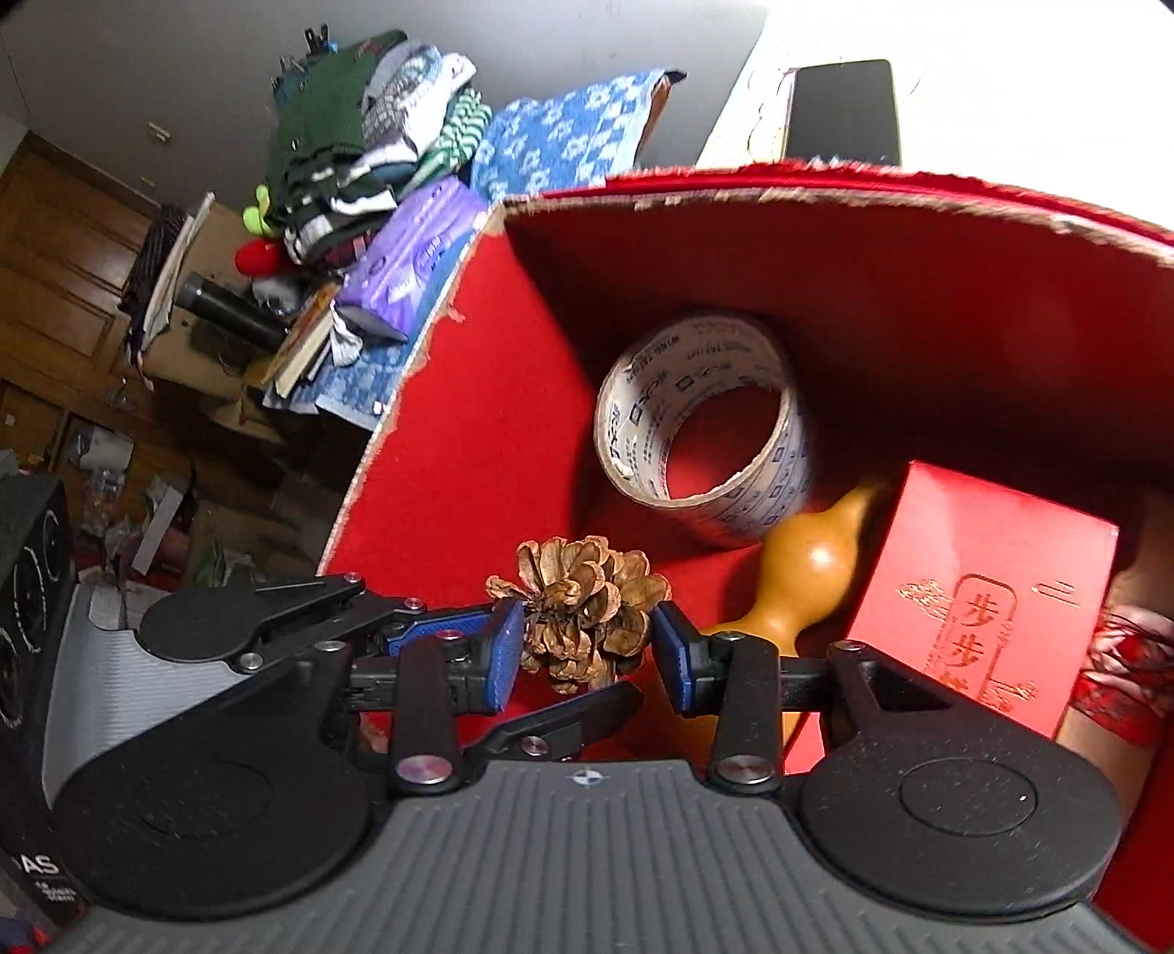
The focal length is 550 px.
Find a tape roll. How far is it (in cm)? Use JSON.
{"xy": [703, 356], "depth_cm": 21.2}
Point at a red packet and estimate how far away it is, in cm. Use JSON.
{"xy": [988, 581], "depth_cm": 12.1}
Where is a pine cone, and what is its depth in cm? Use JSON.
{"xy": [588, 597], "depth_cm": 14.0}
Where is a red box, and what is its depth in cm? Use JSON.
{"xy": [968, 326], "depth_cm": 11.7}
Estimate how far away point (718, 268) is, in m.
0.156
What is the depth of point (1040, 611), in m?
0.109
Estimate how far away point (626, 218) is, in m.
0.149
